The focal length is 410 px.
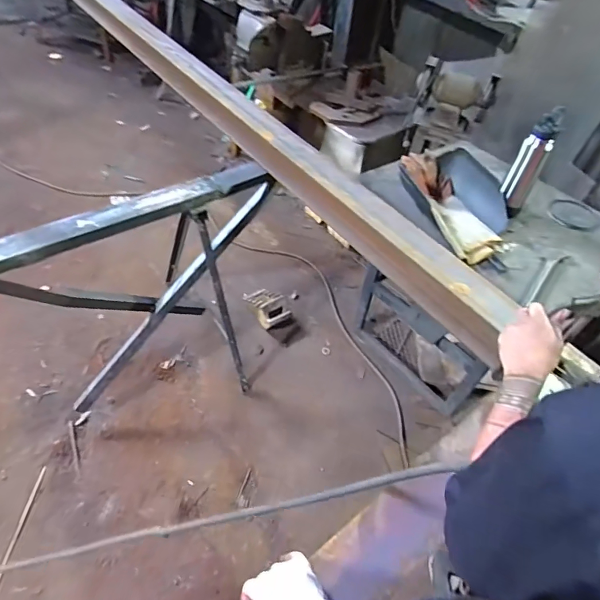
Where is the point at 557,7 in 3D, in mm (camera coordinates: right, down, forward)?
(983, -1114, 1570)

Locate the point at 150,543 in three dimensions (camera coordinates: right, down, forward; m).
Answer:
(-0.441, 0.716, 1.212)

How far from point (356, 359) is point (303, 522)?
0.67 metres

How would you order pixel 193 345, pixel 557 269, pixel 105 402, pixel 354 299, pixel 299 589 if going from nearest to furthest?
pixel 299 589 → pixel 557 269 → pixel 105 402 → pixel 193 345 → pixel 354 299

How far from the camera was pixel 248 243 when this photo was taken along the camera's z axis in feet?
6.50

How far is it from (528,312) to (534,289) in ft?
1.51

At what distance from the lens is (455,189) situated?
1.30 m

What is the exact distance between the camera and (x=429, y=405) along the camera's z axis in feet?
5.20

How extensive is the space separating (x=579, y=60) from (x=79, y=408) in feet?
7.20

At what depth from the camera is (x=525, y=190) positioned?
1.24m

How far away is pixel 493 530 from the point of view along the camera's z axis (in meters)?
0.43

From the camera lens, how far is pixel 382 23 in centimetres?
233.4

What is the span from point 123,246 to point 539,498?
6.313 feet

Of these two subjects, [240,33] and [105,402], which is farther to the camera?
[240,33]

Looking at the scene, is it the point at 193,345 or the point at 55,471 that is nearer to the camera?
the point at 55,471

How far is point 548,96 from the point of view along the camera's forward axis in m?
1.63

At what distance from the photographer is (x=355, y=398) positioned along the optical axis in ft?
5.34

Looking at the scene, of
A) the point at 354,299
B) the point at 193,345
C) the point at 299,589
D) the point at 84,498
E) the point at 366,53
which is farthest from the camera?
the point at 366,53

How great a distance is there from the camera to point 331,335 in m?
1.78

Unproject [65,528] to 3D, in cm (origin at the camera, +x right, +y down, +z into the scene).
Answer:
(-69.3, 67.4, 121.8)

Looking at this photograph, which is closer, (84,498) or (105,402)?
(84,498)

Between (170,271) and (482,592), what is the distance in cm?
161.3

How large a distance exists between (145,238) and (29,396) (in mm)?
859
